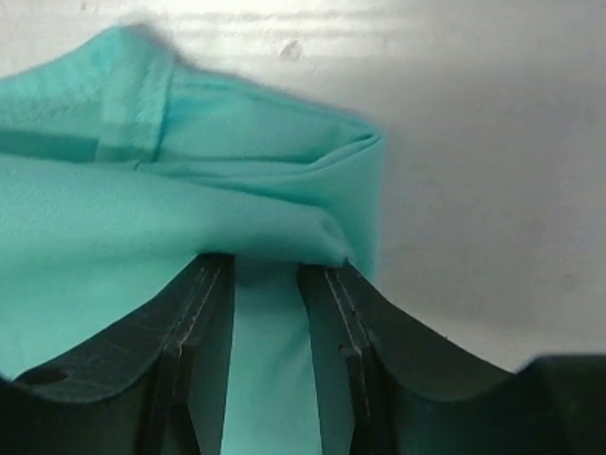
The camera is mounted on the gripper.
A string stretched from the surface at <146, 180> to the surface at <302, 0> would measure 55 mm.
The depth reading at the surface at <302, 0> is 132 mm.
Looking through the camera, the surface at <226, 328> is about 137 mm away.
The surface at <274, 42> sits 137 mm from the camera.
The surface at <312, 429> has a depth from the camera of 171 mm.
